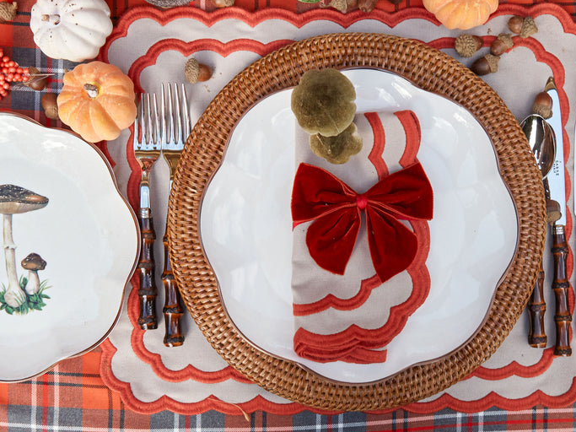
**Question:** In this image, is the woven rattan charger narrower than 30 in?
**Answer:** Yes.

**Question:** Where along the depth axis is the white scalloped dinner plate seen at (268, 226), counting from the camera?
**Answer:** Around 25.3 in.

**Question:** Determine the length of the silver knife seen at (559, 230).
**Answer:** Roughly 9.7 in.

**Question:** Please work out how wide the white scalloped dinner plate seen at (268, 226) is.
**Answer:** My estimate is 10.8 in.

**Question:** I'd like the distance from the camera to the silver fork seen at (171, 156).
**Answer:** It's 25.5 in away.

